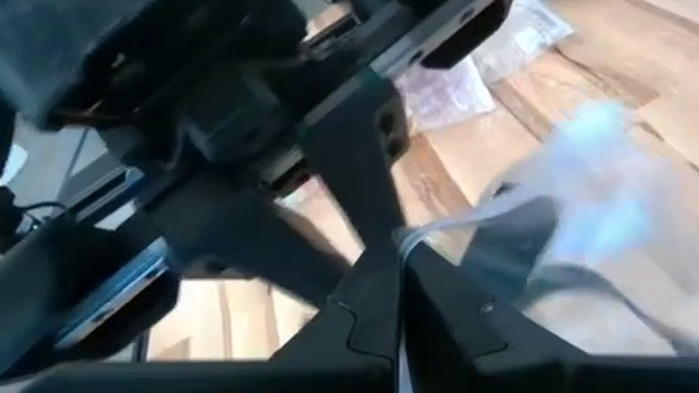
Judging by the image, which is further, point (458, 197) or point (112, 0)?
point (458, 197)

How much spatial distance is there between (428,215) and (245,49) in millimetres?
278

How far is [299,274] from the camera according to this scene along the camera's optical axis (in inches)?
5.25

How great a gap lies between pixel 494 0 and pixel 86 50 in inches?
4.26

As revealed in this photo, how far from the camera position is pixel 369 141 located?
125mm

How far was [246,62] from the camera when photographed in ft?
0.411

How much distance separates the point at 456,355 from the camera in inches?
2.62

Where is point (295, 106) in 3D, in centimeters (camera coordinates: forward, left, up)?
(13.1, 1.5, 2.4)

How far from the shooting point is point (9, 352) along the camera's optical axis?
0.128m

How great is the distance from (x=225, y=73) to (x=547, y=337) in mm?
97

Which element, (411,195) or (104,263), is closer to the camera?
(104,263)

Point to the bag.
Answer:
(600, 206)

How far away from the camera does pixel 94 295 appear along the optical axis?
0.473ft

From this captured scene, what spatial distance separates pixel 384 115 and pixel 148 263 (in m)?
0.081

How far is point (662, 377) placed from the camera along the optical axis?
36 mm

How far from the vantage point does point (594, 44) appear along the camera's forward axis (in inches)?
16.04

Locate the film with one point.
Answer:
[462, 224]

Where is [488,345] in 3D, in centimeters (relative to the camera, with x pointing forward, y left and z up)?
(6.3, -1.8, -1.9)

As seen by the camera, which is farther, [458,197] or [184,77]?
[458,197]
